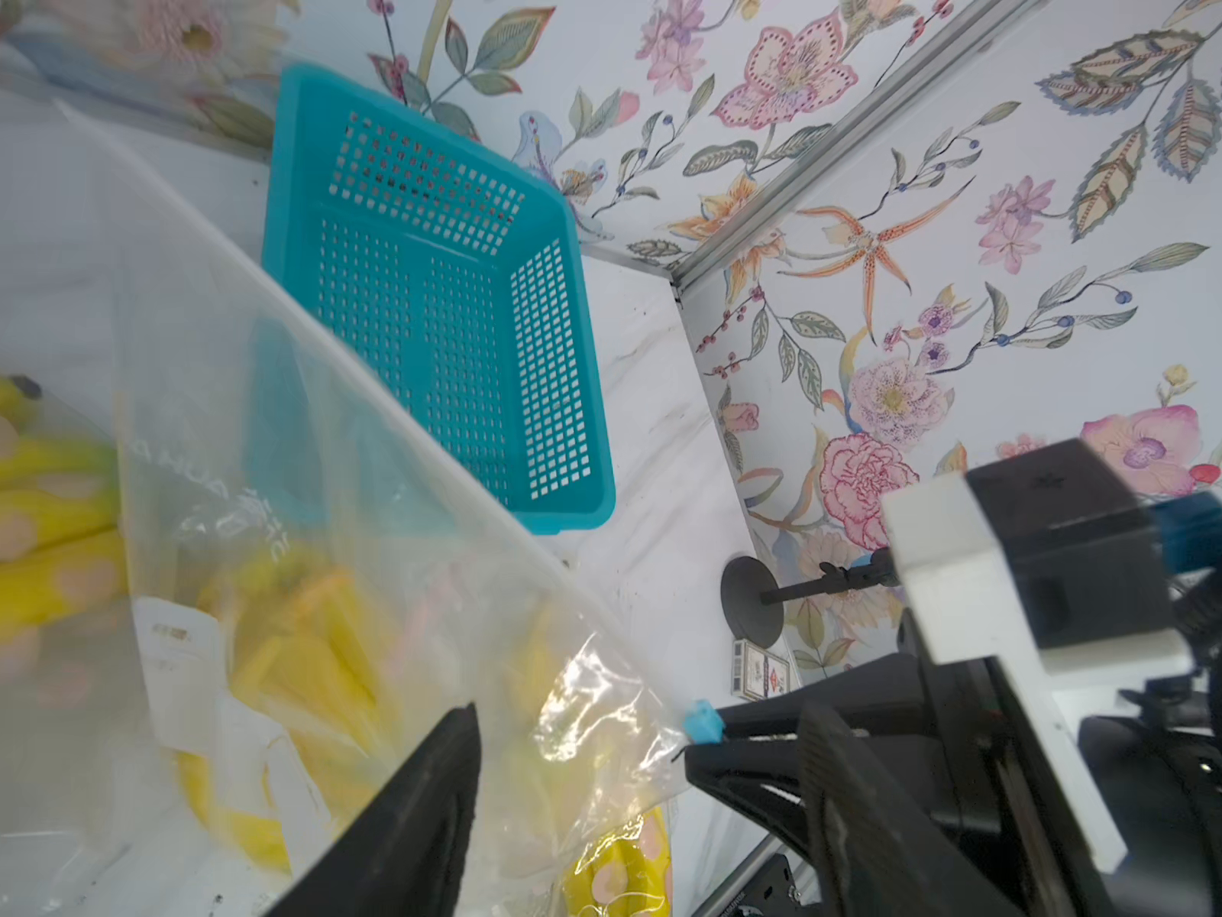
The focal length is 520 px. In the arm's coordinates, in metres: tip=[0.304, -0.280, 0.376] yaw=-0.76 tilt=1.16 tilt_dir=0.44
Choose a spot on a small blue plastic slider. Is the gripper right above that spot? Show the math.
Small blue plastic slider: at (702, 724)
Going straight down, the gripper lands at: (284, 775)
Error right in the image ≈ 0.068 m
Error up in the image ≈ 0.010 m
Image right, in the arm's axes = (cos(yaw), sin(yaw)) = (cos(-0.76), sin(-0.76)) = (0.725, -0.689)
Image up, in the arm's axes = (-sin(yaw), cos(yaw)) = (0.689, 0.725)
Move = error right × image right + error up × image up = 0.068 × (0.725, -0.689) + 0.010 × (0.689, 0.725) = (0.056, -0.040) m
Target = tip + move = (0.304, -0.280) + (0.056, -0.040) = (0.360, -0.320) m
Length of the move = √(0.056² + (-0.040)²) = 0.069 m
Lined up (within 0.02 m)? 0.069 ≥ 0.02, so no
